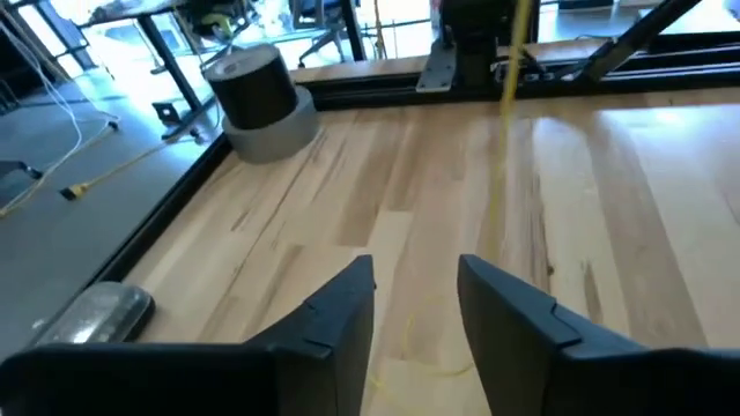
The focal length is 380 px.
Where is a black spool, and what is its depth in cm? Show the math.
Pixel: (248, 76)
Edges: (221, 103), (287, 70)
Apparent size = √((287 - 221)² + (103 - 70)²) = 74 px
Physical size ≈ 10.2 cm
Depth = focal length · physical size / apparent size = 380 · 10.2 / 74 = 52.4 cm
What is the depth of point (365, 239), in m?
0.402
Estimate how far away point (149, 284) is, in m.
0.419
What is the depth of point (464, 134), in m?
0.510
